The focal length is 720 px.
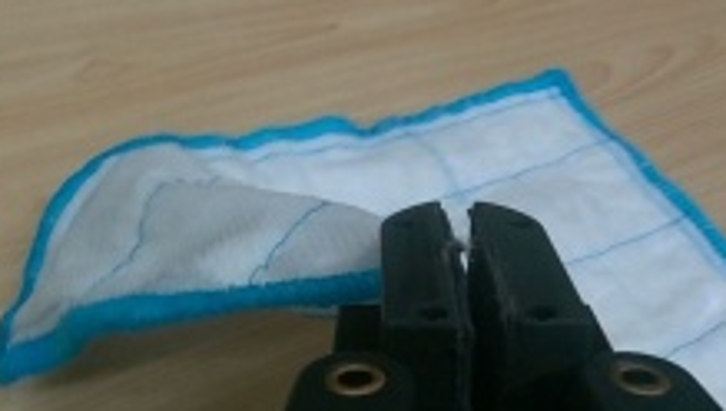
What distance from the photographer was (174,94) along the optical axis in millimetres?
274

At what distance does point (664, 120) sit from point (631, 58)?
0.046 metres

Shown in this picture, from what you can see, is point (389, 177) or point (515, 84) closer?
point (389, 177)

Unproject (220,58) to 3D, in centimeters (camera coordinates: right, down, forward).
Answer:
(-5.7, -5.9, 29.3)

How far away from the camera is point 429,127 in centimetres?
28.8

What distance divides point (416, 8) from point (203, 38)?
0.105 meters

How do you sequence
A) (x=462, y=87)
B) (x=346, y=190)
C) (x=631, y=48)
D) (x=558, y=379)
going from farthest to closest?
1. (x=631, y=48)
2. (x=462, y=87)
3. (x=346, y=190)
4. (x=558, y=379)

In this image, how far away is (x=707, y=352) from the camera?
9.45 inches

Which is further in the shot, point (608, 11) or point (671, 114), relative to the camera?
point (608, 11)

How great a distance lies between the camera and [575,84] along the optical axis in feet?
1.084

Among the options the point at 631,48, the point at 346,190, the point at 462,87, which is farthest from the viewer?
the point at 631,48

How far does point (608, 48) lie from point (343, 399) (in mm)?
329

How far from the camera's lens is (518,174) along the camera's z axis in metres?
0.282

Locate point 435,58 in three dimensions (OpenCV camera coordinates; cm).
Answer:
(3.3, -6.5, 32.3)

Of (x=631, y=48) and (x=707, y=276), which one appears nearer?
(x=707, y=276)

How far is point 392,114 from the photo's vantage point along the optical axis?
11.44 inches

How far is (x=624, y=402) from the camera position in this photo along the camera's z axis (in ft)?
0.220

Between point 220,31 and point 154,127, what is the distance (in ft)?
0.210

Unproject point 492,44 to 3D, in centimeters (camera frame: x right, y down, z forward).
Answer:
(6.1, -7.5, 33.8)

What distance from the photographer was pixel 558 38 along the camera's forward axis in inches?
13.95

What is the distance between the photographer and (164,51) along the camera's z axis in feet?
0.949

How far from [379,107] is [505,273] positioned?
0.687 ft

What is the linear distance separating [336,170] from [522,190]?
2.88 inches
